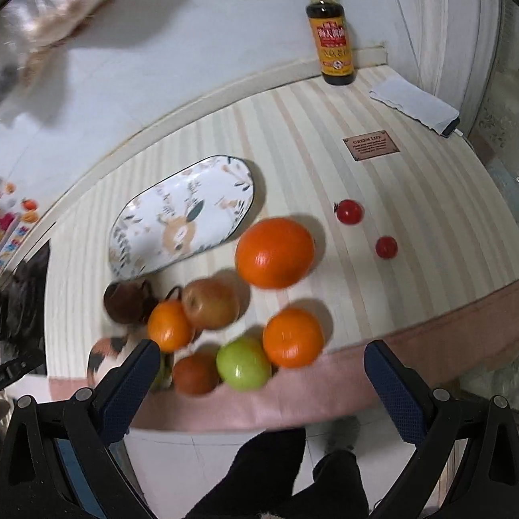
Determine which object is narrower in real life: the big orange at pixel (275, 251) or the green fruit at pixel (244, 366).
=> green fruit
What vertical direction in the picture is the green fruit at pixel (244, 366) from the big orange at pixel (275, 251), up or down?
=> down
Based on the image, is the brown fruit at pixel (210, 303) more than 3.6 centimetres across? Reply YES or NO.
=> YES
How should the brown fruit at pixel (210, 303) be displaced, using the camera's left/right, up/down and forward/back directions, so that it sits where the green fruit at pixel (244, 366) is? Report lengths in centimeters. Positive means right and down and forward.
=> (+3.6, +6.2, -2.1)
